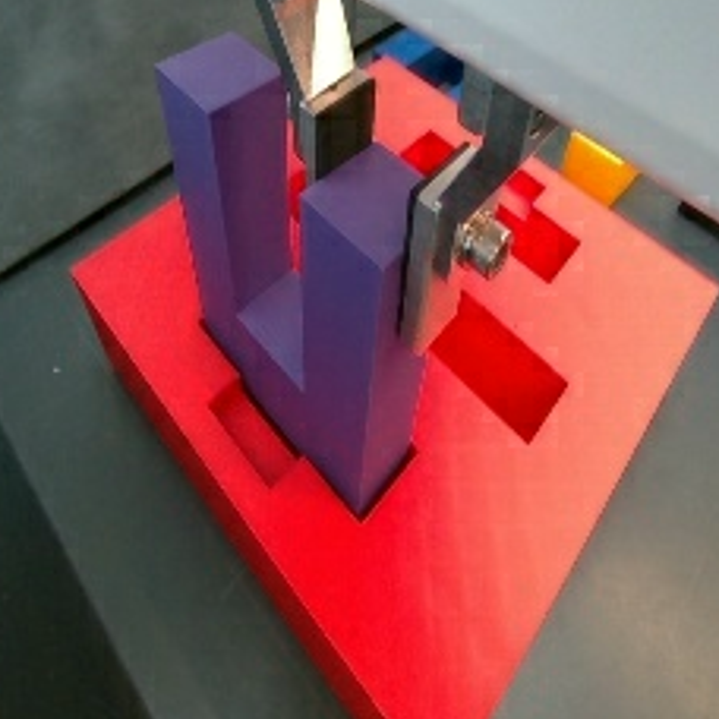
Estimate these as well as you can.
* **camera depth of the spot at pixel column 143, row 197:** 34.4 cm
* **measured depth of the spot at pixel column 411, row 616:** 16.8 cm
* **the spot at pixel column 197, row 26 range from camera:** 36.2 cm
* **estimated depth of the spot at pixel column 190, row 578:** 22.2 cm
